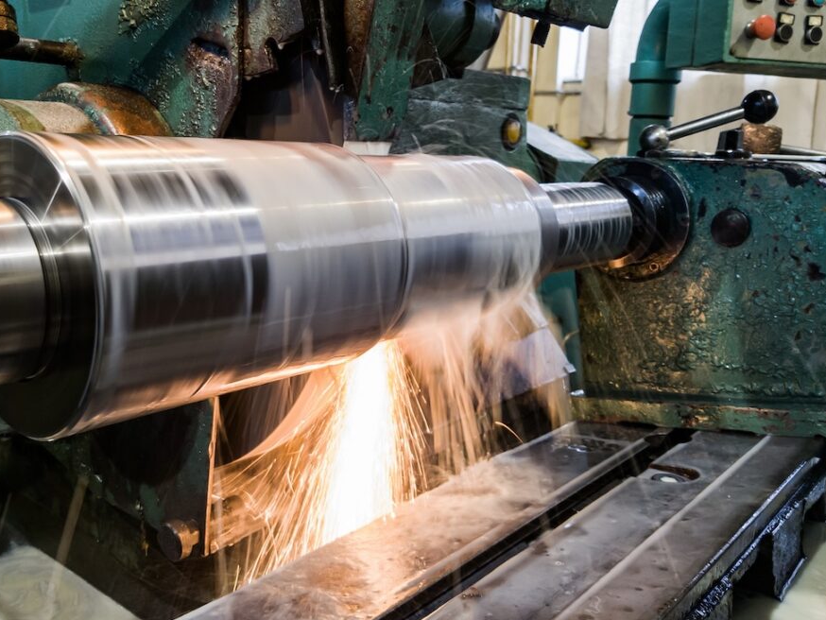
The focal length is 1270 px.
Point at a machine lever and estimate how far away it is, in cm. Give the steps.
Location: (745, 111)
Opposite edges: (640, 143), (777, 101)
Apparent size = √((777 - 640)² + (143 - 101)²) = 143 px
Actual size ≈ 17.0 cm
Depth = focal length · actual size / apparent size = 1270 · 17.0 / 143 = 151.0 cm
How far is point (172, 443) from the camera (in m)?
1.22
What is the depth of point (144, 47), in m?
1.23
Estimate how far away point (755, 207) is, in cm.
138.4
